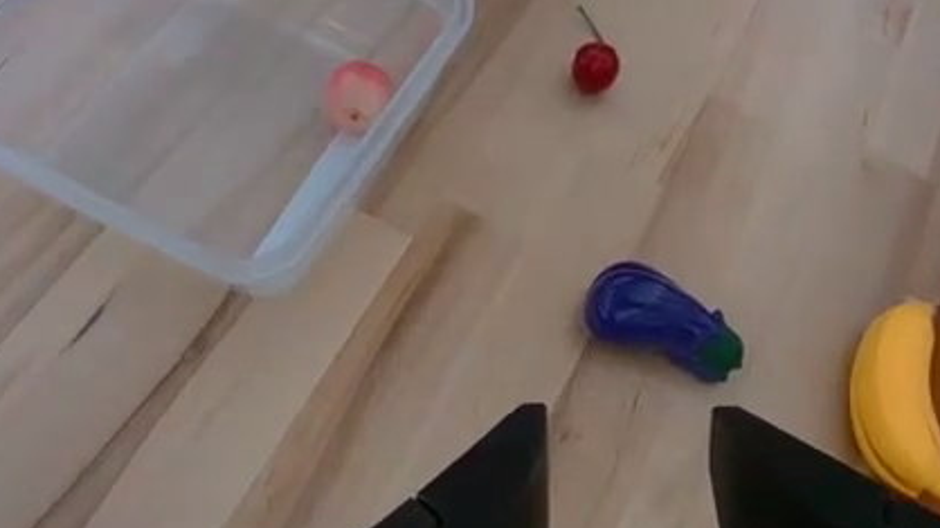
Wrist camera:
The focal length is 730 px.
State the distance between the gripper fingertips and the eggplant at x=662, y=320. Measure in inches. About 8.2 inches straight-line.
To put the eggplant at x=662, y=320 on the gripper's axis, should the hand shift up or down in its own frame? The gripper should go down.
